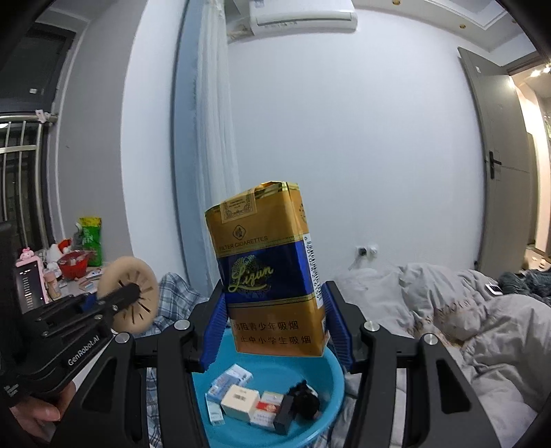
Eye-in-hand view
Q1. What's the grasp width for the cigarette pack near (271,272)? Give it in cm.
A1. Maybe 4.7cm.

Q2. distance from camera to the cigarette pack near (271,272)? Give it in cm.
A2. Somewhere near 9.4cm.

